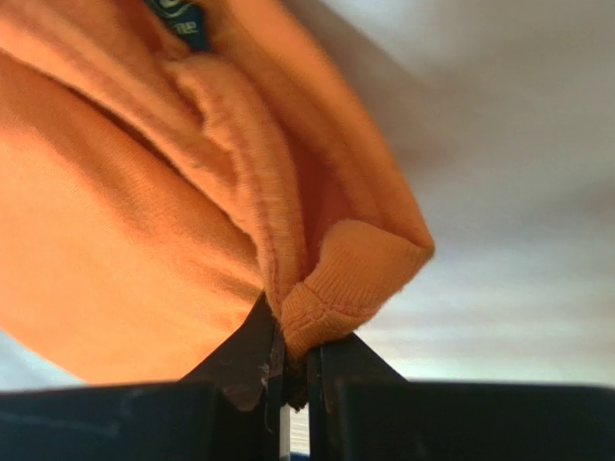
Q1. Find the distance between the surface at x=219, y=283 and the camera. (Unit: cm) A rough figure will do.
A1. 15 centimetres

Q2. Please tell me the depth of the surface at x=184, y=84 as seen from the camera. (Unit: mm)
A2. 125 millimetres

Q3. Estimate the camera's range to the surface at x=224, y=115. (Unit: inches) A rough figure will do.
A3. 5 inches

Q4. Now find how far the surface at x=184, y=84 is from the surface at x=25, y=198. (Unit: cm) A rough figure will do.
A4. 8 centimetres

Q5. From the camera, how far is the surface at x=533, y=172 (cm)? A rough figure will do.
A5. 11 centimetres

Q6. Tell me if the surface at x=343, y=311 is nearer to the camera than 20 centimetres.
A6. Yep

